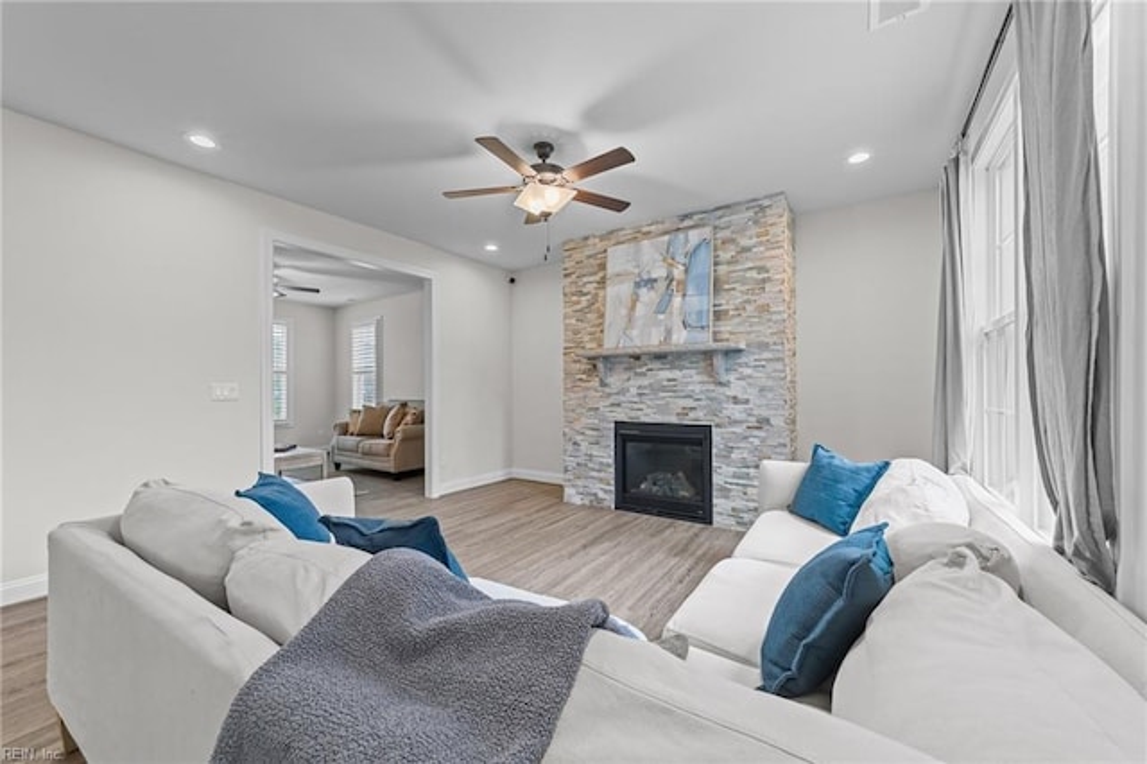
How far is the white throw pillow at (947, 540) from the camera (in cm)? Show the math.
Opposite edges: (888, 548), (1016, 563)
True size ≈ 31.8 cm
Size in pixels = √((1016 - 888)² + (563 - 548)²) = 129 px
Focal length ≈ 450 px
Distance from the camera = focal length · true size / size in pixels = 450 · 31.8 / 129 = 110.9 cm
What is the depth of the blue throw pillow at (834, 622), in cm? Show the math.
Opposite edges: (879, 524), (770, 694)
True size ≈ 44.9 cm
Size in pixels = √((879 - 770)² + (694 - 524)²) = 202 px
Distance from the camera = focal length · true size / size in pixels = 450 · 44.9 / 202 = 100.0 cm
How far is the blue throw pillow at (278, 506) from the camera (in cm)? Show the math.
Opposite edges: (251, 484), (332, 541)
True size ≈ 33.8 cm
Size in pixels = √((332 - 251)² + (541 - 484)²) = 99 px
Distance from the camera = focal length · true size / size in pixels = 450 · 33.8 / 99 = 153.6 cm
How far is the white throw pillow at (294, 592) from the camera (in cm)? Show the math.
Opposite edges: (357, 549), (272, 639)
True size ≈ 25.0 cm
Size in pixels = √((357 - 272)² + (639 - 549)²) = 124 px
Distance from the camera = focal length · true size / size in pixels = 450 · 25.0 / 124 = 90.7 cm
